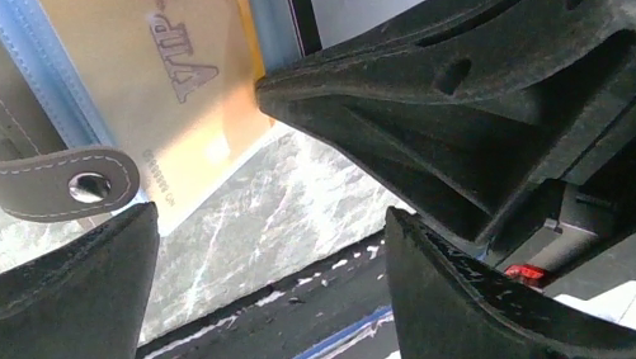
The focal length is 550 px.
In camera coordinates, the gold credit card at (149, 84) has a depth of 0.140 m.
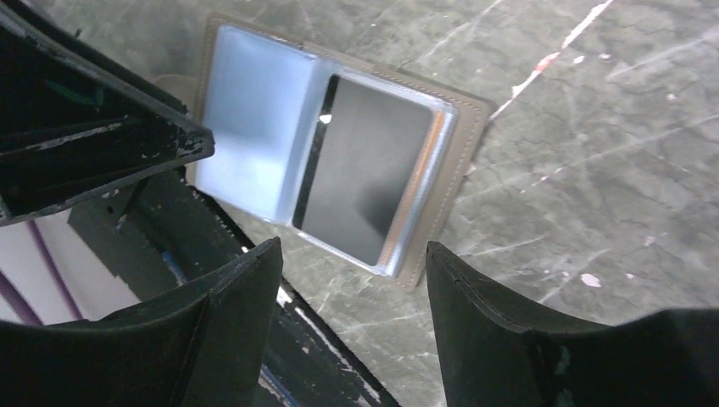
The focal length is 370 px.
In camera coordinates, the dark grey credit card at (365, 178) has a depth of 0.193 m.
